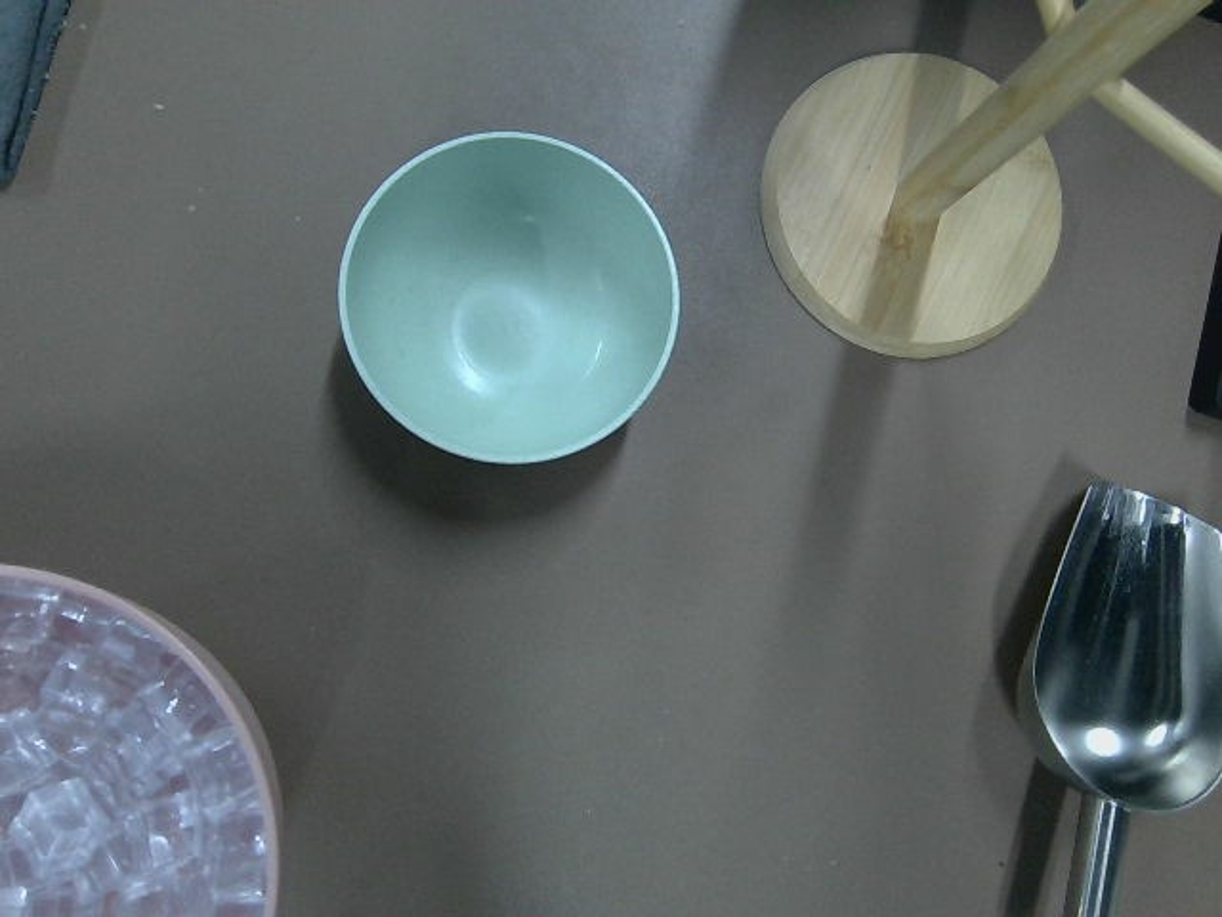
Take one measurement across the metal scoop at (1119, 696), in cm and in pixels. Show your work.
True size ≈ 16.2 cm
Opposite edges: (1119, 488), (1119, 854)
Apparent size = 854 - 488 = 366 px
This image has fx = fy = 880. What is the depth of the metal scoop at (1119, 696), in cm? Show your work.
Depth = focal length * true size / apparent size = 880 * 16.2 / 366 = 39.0 cm
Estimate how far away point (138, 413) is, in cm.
38.4
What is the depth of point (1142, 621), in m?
0.402
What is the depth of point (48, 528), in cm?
37.5
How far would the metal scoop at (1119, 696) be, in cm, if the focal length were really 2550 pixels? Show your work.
Depth = focal length * true size / apparent size = 2550 * 16.2 / 366 = 112.9 cm
